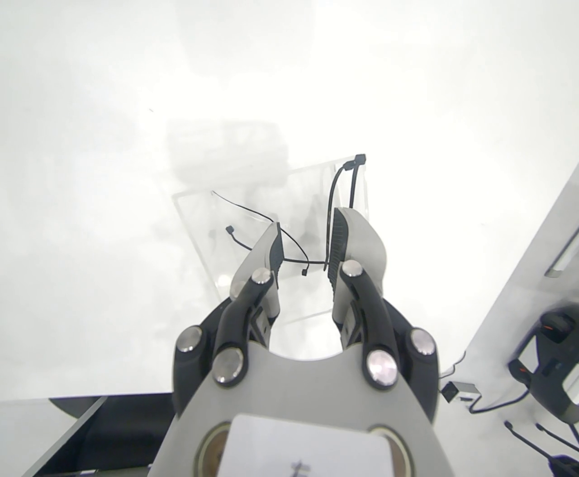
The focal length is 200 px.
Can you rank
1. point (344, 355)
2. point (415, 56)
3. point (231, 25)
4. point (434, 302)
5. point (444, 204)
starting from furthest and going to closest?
point (434, 302), point (444, 204), point (415, 56), point (231, 25), point (344, 355)

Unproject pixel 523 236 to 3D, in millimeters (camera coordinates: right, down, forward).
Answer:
(213, 14, 199)

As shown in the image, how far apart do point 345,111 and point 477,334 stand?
1803 mm

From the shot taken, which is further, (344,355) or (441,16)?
(441,16)

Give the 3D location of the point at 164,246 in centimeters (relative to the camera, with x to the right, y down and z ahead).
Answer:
(-10.1, 1.7, 14.3)

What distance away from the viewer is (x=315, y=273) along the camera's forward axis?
0.17 metres

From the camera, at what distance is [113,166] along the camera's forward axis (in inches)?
4.78

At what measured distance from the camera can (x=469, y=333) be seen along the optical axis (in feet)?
0.77

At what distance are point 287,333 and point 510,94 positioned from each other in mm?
264

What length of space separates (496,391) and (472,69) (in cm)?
249.1

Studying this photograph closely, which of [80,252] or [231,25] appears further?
[80,252]

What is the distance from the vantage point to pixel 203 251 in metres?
0.15

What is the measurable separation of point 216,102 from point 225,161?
0.111 ft

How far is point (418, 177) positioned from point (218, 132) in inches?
5.85

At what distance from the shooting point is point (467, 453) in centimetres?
192.5

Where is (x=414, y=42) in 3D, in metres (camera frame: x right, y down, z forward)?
(0.068, -0.113, 0.127)

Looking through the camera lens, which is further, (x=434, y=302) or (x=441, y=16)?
(x=434, y=302)

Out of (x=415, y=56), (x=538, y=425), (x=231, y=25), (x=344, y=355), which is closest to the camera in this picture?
(x=344, y=355)

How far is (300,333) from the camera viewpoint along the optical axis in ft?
0.63

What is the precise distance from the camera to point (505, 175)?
171 mm

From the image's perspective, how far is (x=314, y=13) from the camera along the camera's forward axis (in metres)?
0.11

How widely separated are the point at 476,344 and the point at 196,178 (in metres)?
1.91

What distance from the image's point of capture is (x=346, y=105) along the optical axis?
0.433 ft
